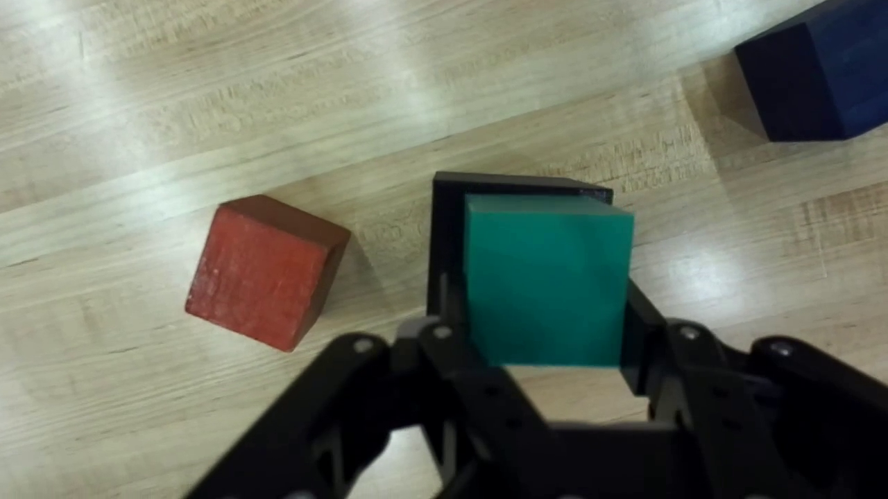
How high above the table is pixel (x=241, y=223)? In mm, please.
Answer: 52
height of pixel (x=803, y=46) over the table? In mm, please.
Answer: 46
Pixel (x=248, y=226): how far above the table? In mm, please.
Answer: 52
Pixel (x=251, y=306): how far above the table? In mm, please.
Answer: 52
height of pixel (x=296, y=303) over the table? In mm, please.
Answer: 54
